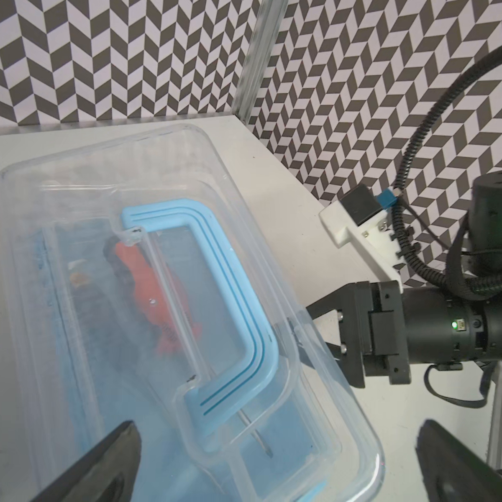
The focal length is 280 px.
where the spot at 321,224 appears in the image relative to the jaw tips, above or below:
above
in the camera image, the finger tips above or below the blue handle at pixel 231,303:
below
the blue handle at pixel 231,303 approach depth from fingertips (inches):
3
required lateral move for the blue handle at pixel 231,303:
left
